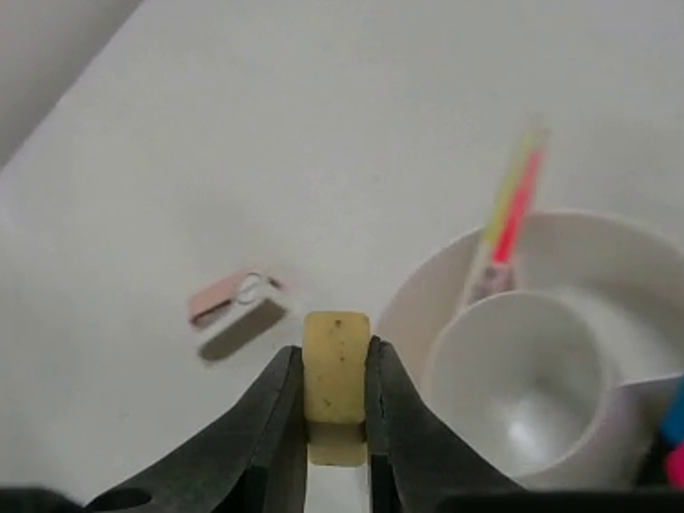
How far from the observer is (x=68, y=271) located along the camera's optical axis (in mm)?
562

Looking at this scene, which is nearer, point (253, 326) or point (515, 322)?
point (515, 322)

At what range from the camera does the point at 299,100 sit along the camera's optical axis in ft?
1.673

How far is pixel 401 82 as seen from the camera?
18.46 inches

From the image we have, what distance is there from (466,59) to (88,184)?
0.327 meters

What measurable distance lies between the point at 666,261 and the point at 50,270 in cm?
47.3

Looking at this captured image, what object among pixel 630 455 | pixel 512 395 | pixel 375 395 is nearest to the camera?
pixel 375 395

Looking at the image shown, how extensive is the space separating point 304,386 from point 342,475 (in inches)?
10.48

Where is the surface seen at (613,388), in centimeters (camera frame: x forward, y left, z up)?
(21.7, -8.4, -4.1)

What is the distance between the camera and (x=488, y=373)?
26.4 cm

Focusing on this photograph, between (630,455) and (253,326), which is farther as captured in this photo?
(253,326)

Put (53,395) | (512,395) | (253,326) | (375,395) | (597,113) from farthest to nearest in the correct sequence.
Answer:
(53,395) > (253,326) > (597,113) > (512,395) > (375,395)

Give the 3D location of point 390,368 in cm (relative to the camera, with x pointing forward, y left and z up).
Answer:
(12.5, -0.8, -1.9)

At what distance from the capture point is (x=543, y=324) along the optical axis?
9.48 inches

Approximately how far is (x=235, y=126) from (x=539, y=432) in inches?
12.92

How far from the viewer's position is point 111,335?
1.666ft

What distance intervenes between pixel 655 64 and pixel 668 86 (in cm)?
1.7

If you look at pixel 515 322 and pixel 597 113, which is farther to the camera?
pixel 597 113

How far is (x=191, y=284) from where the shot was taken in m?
0.489

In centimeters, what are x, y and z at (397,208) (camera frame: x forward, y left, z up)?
(42.9, -3.3, 2.9)

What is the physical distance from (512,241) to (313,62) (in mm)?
294

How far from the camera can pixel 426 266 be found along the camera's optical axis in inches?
11.46

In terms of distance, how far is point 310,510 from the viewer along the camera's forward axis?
37.6cm
